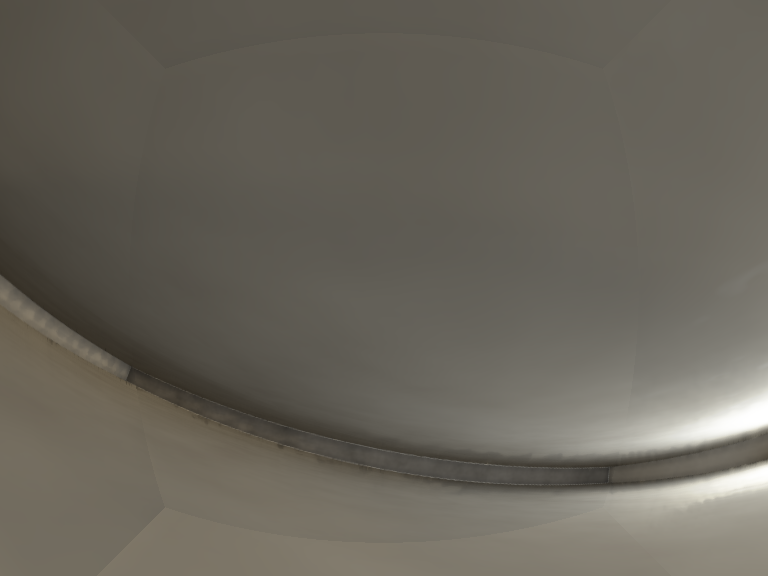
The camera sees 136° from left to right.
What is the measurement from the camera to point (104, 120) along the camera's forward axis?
0.09 metres

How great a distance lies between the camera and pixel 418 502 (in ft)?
1.23

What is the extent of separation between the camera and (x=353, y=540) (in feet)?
0.46

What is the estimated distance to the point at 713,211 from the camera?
0.07 metres

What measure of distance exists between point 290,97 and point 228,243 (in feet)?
0.31

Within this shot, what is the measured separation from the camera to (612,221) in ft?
0.30

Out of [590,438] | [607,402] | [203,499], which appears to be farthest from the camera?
[590,438]

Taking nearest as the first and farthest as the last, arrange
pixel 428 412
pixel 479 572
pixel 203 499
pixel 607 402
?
pixel 479 572
pixel 203 499
pixel 607 402
pixel 428 412

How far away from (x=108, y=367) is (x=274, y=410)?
1.81 metres

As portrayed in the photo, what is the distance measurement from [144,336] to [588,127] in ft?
2.16

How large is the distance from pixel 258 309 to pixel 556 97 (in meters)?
0.21

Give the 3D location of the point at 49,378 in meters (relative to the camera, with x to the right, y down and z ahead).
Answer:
(-0.367, 0.099, 0.209)

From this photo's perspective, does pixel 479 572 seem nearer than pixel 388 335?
Yes

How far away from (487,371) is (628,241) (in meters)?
0.16

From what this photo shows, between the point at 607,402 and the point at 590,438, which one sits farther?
the point at 590,438

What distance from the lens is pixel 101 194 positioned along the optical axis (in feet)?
0.43

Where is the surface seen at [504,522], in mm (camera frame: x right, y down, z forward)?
(122, 238, 253)

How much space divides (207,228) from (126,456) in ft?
0.49

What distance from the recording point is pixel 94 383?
0.45 metres

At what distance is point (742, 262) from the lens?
3.13 inches

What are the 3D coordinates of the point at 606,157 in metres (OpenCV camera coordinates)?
(0.064, -0.037, 0.072)

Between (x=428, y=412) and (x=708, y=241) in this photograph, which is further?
(x=428, y=412)

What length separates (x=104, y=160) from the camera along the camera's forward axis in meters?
0.11
